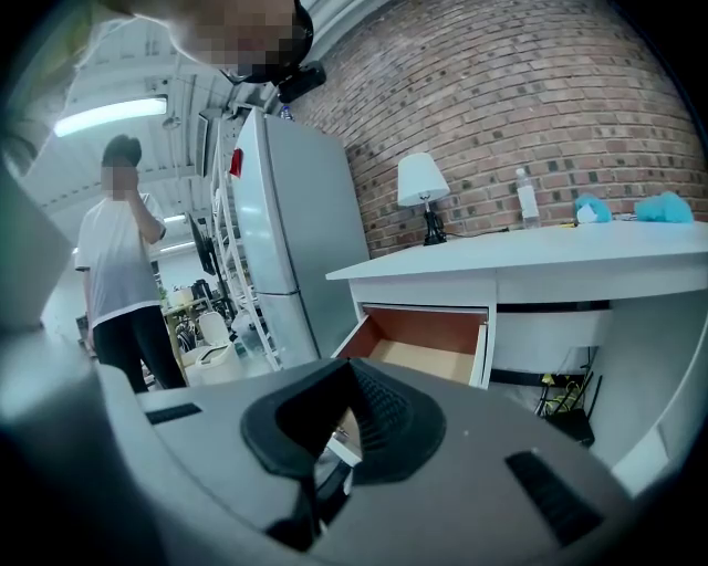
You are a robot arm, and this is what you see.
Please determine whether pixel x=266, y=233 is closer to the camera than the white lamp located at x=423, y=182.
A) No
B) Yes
A) No

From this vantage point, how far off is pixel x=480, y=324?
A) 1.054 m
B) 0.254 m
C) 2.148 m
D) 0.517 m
B) 0.254 m

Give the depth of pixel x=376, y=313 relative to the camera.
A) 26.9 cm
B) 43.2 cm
B) 43.2 cm

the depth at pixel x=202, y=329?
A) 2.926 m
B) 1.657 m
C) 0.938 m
C) 0.938 m

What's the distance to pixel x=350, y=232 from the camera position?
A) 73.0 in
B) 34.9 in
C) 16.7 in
B) 34.9 in

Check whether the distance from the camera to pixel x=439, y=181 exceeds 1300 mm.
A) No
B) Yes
A) No

